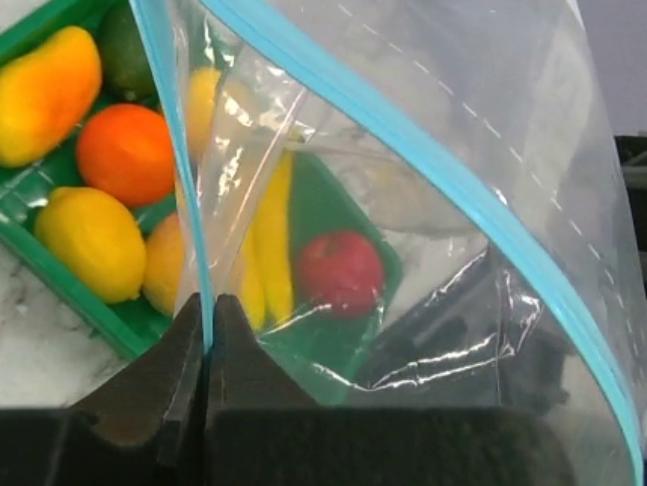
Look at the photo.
Query: Would the lemon at pixel (x=88, y=230) go between two walls 10 centimeters apart?
Result: yes
Query: Looking at this picture, how long is the lemon at pixel (x=88, y=230)?
Result: 8.5 centimeters
